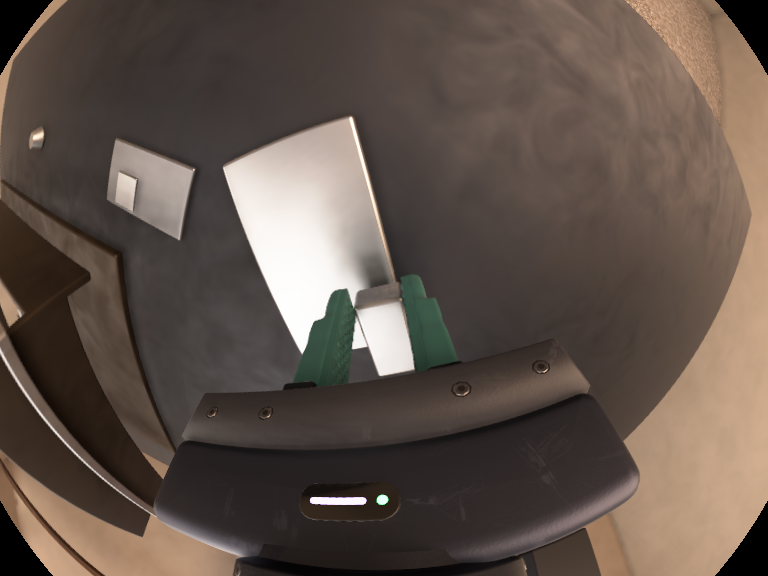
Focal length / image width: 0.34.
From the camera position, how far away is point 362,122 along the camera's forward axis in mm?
137

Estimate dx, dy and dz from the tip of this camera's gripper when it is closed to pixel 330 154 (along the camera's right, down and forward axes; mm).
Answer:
(-27, -82, -16)

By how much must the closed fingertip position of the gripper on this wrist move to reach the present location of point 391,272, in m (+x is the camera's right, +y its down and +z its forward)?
(0.009, -0.015, 0.019)

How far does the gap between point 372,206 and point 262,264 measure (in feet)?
0.28

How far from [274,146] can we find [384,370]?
0.16 metres

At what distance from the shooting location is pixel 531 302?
0.20 meters

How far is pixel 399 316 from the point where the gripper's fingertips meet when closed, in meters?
0.02

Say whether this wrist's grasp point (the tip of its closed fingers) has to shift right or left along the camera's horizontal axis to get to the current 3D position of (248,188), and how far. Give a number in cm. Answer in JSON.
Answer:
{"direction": "left", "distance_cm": 8.1}

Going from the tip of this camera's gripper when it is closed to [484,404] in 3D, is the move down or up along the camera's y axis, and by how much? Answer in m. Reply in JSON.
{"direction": "down", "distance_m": 0.020}

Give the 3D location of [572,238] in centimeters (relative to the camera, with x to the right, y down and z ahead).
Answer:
(15.0, -3.9, 17.1)

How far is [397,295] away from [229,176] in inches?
5.13

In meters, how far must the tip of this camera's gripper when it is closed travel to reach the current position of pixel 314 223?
0.06

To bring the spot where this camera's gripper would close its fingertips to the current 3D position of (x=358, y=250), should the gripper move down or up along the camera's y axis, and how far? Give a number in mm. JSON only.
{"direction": "up", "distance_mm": 29}

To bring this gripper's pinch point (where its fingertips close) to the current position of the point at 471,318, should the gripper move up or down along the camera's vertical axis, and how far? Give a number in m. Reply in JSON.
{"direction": "down", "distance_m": 0.019}

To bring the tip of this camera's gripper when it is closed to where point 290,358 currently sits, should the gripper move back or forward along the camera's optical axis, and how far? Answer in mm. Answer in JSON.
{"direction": "forward", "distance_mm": 66}

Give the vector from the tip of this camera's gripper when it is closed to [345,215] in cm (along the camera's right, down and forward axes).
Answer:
(-1.9, -4.9, 0.1)

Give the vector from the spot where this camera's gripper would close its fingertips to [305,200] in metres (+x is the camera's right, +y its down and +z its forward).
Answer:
(-0.044, -0.058, -0.004)

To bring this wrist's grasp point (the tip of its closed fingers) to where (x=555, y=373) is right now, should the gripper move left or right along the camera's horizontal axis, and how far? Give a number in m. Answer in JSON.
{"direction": "right", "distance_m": 0.044}

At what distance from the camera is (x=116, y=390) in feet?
0.83

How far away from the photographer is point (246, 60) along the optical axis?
0.361 ft
